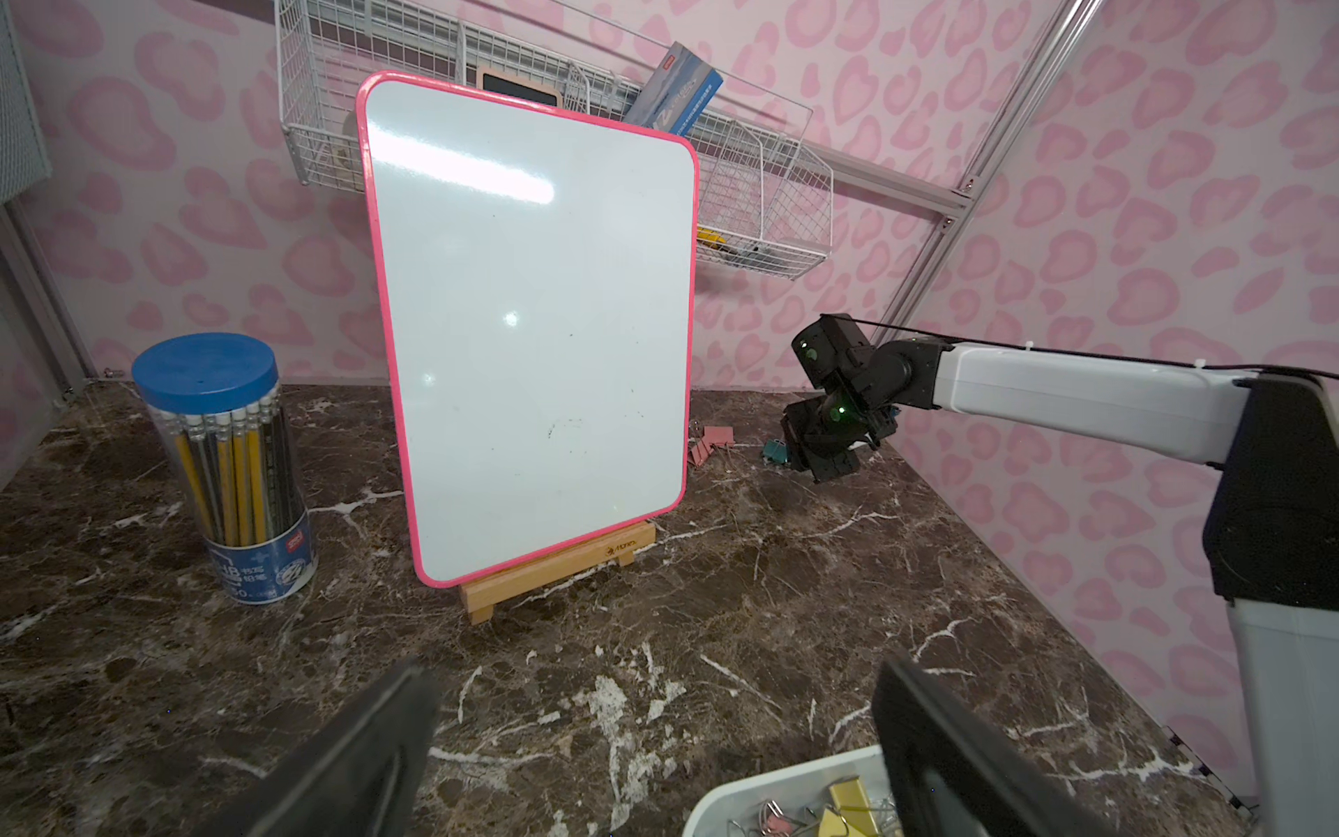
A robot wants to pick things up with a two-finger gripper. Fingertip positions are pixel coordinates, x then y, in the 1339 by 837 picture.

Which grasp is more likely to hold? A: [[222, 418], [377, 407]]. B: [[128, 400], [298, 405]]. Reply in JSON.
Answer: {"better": "B", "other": "finger_hits_object"}

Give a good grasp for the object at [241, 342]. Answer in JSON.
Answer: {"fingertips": [[124, 423], [300, 389]]}

